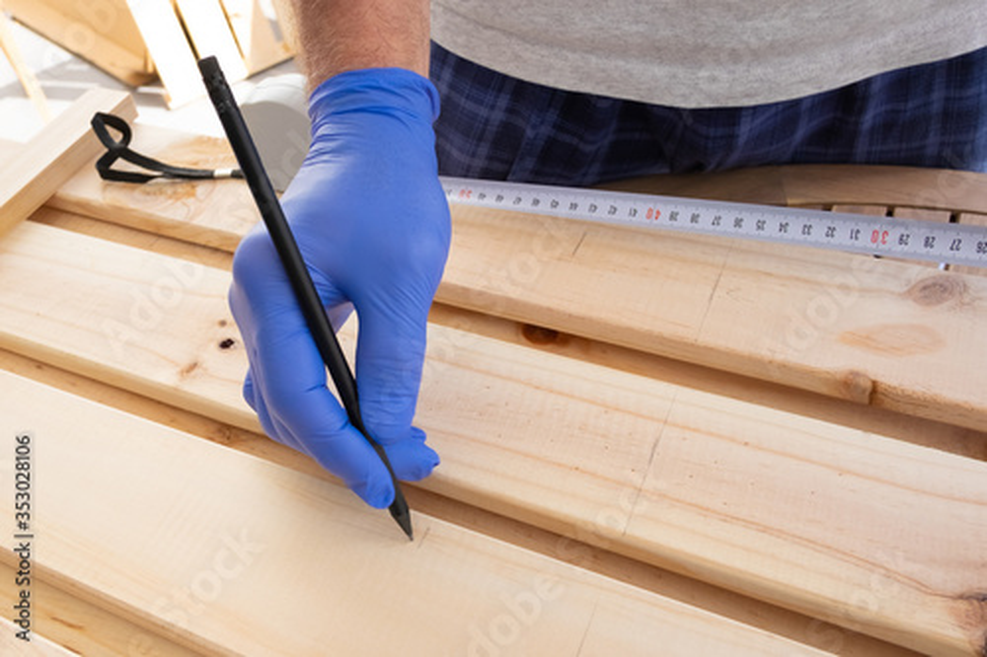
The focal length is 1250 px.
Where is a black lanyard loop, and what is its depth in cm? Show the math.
Pixel: (139, 158)
Edge pixels: (93, 131), (241, 176)
Span in pixels = sqrt((241 - 93)^2 + (176 - 131)^2) = 155 px
True span: about 7.9 cm
Depth = focal length * true span / span in pixels = 1250 * 7.9 / 155 = 63.7 cm
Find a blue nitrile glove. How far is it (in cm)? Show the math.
Pixel: (352, 267)
Edge pixels: (332, 472), (376, 70)
Span in pixels = sqrt((376 - 332)^2 + (472 - 70)^2) = 404 px
True span: about 15.7 cm
Depth = focal length * true span / span in pixels = 1250 * 15.7 / 404 = 48.6 cm
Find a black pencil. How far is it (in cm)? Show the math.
Pixel: (295, 263)
Edge pixels: (208, 58), (409, 535)
Span in pixels = sqrt((409 - 208)^2 + (535 - 58)^2) = 518 px
True span: about 18.5 cm
Depth = focal length * true span / span in pixels = 1250 * 18.5 / 518 = 44.6 cm
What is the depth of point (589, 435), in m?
0.49
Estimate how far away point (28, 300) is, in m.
0.59
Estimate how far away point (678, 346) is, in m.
0.52
